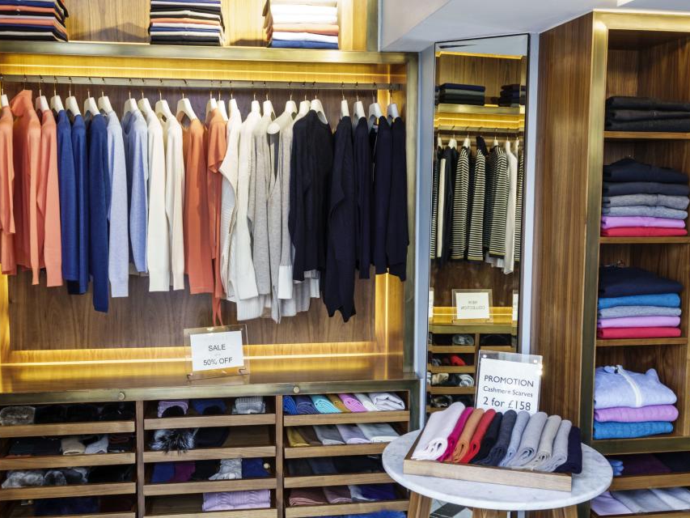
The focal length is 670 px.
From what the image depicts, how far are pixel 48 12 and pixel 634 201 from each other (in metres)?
2.52

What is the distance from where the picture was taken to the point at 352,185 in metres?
2.94

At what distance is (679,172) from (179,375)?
2.28 m

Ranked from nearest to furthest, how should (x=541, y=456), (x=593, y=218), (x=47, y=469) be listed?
1. (x=541, y=456)
2. (x=593, y=218)
3. (x=47, y=469)

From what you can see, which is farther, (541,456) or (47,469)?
(47,469)

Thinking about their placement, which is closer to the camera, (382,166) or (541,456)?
(541,456)

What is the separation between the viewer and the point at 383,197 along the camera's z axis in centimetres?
299

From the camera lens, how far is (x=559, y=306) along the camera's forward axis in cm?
262

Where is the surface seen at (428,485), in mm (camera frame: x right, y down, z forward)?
(245, 664, 1971)

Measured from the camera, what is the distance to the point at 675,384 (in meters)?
2.67

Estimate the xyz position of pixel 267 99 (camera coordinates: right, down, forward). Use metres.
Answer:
(-0.38, -0.78, 3.30)

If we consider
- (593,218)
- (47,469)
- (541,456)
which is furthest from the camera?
(47,469)

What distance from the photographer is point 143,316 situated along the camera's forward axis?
337 cm

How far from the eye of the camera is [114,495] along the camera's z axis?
118 inches

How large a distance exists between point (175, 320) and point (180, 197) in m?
0.71

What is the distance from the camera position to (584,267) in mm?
2451

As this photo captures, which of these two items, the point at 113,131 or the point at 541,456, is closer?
the point at 541,456

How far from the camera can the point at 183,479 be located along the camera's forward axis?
2917 millimetres

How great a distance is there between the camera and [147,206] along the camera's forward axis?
297cm

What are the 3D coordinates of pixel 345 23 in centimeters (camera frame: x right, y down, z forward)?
(0, -116, 330)

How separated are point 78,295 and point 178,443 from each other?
92cm

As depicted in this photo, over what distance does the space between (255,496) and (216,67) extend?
2017 mm

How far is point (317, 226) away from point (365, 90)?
32.7 inches
